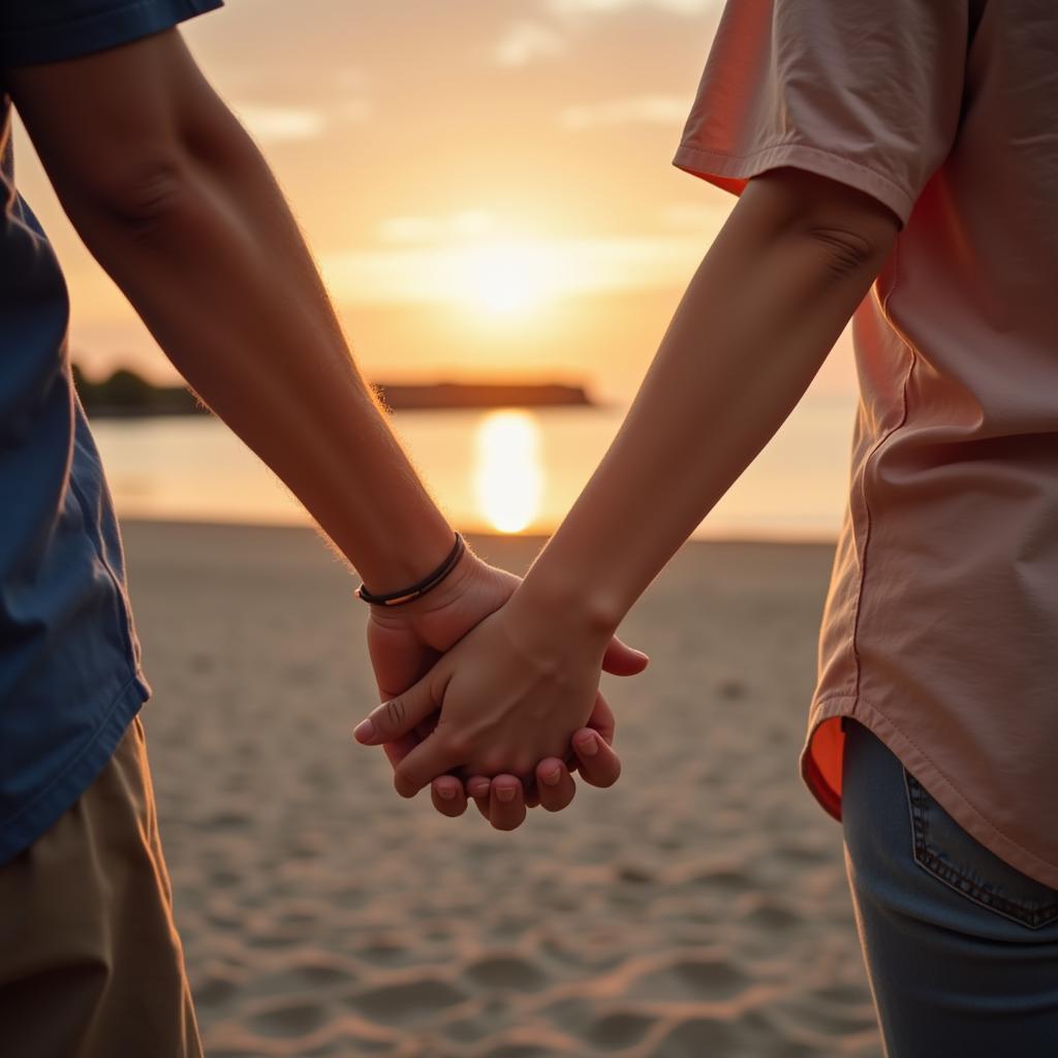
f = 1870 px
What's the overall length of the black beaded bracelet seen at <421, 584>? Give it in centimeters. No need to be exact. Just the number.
6

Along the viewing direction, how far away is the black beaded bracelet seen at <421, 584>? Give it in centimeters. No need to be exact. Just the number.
108

